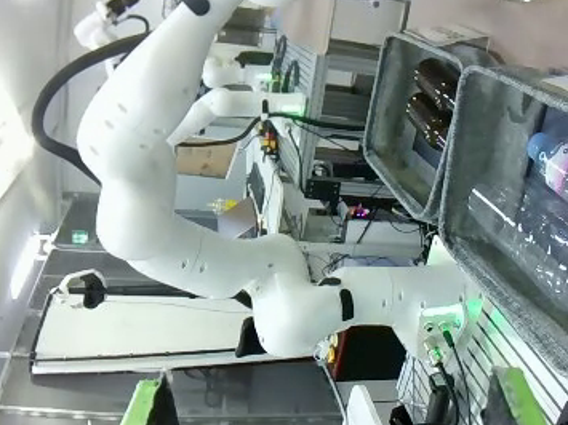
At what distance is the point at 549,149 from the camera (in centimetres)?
56.3

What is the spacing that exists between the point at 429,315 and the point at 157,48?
0.676m

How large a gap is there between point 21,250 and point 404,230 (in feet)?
9.841

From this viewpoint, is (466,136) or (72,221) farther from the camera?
(72,221)

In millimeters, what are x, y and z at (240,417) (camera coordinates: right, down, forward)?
(-309, 1418, 3850)

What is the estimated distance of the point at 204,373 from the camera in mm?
4136

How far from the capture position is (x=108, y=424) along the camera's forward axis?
341.7 cm

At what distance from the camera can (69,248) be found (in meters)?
5.106

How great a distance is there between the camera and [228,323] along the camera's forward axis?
4014 mm

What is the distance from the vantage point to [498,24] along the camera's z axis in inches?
28.60

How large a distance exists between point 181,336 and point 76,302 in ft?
4.304

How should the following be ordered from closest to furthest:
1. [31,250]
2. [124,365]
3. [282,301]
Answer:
1. [282,301]
2. [124,365]
3. [31,250]

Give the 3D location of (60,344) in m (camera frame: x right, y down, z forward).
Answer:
(-1.513, 0.872, 3.651)

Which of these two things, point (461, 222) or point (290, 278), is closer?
point (461, 222)

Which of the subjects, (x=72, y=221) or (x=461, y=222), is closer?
(x=461, y=222)

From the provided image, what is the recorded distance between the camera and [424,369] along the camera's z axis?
1118mm

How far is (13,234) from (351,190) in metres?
2.739

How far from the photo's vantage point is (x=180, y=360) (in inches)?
148.35

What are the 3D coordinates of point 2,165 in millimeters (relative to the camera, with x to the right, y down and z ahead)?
(-1979, -342, 3761)

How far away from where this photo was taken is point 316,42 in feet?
7.287

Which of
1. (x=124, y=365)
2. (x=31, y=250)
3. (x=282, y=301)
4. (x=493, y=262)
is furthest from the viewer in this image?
(x=31, y=250)

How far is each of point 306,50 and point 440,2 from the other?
1474 millimetres

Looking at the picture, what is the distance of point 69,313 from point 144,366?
697 millimetres
